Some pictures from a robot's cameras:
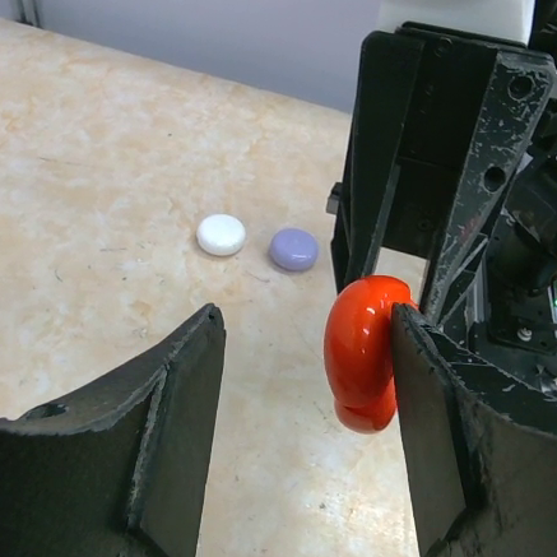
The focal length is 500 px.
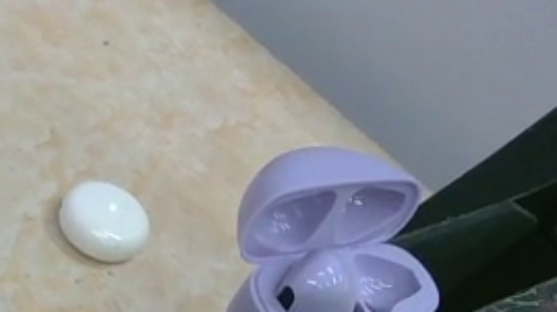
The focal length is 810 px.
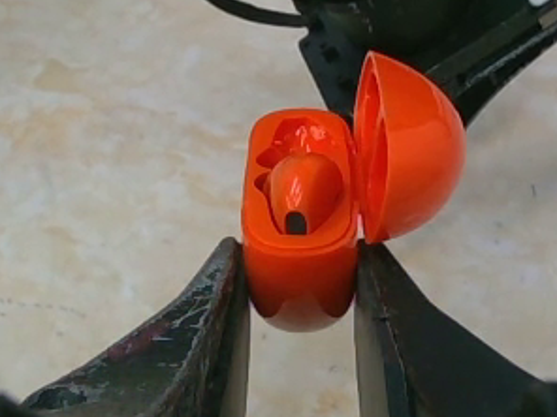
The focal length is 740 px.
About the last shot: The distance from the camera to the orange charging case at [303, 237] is 12.2 cm.
